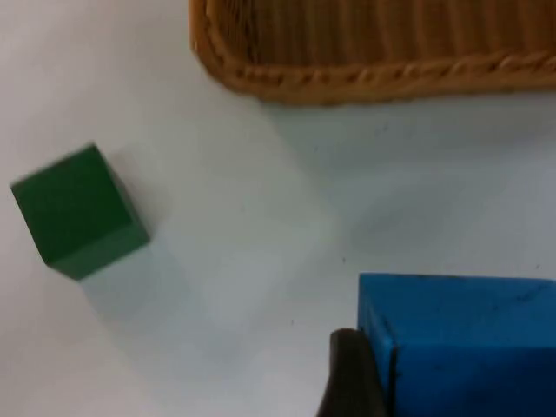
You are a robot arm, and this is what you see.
Seen from the camera, the spot at <363, 106> lies at a depth of 34.9 centimeters.
The spot at <202, 45> sits 27.8 centimeters from the camera.
The 3D distance between the spot at <420, 254> and the spot at <335, 153> comes to 8.3 centimeters.
The spot at <546, 355> lies at roughly 9.3 centimeters from the camera.
